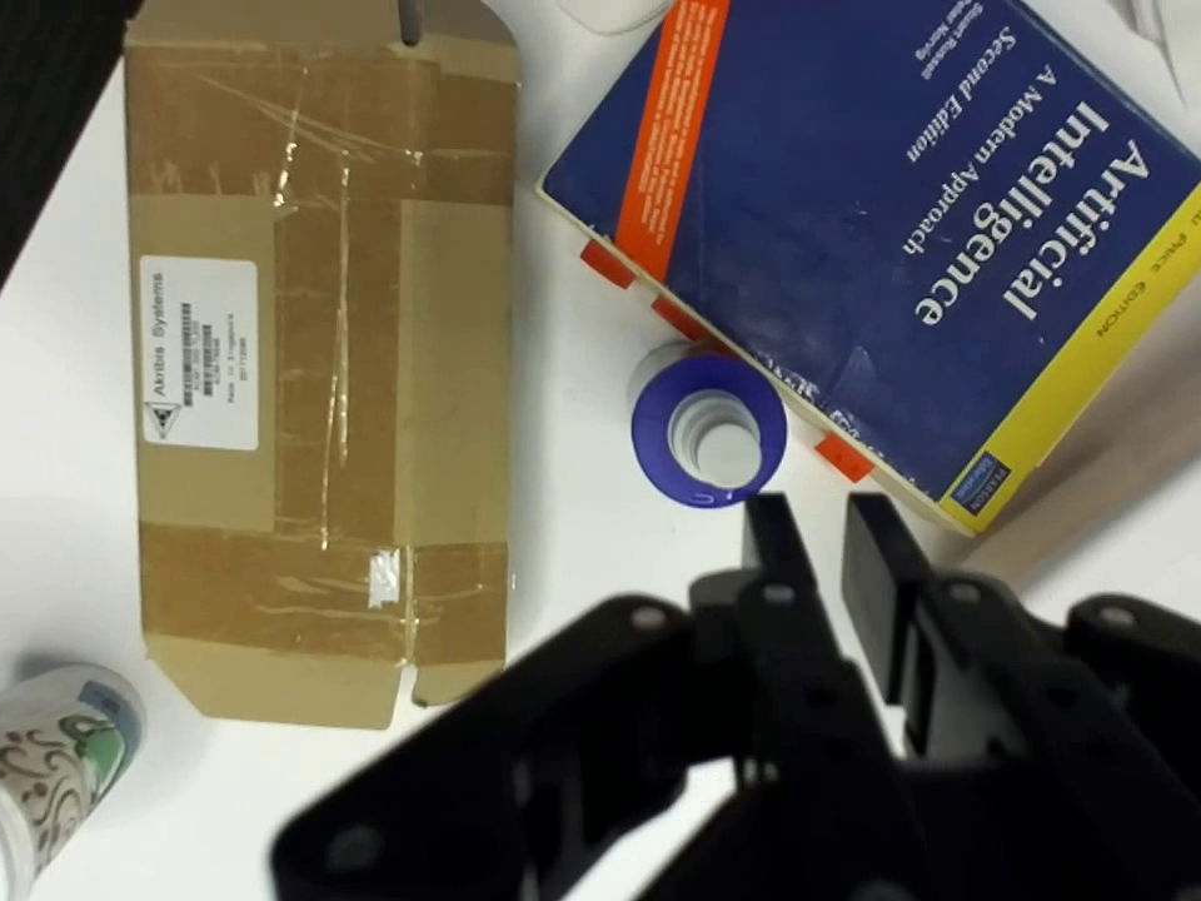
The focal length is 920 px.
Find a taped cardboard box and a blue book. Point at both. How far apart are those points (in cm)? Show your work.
Taped cardboard box: pixel (320, 135), depth ≈ 34.8 cm
Blue book: pixel (871, 173), depth ≈ 38.3 cm
Gap in the image plane ≈ 21.7 cm
Depth gap = 38.3 − 34.8 = 3.5 cm
Straight-line distance = √(gap in the image plane² + depth gap²) = √(21.7² + 3.5²) = 22.0 cm
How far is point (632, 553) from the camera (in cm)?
43.2
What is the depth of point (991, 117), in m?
0.381
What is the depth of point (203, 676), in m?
0.389
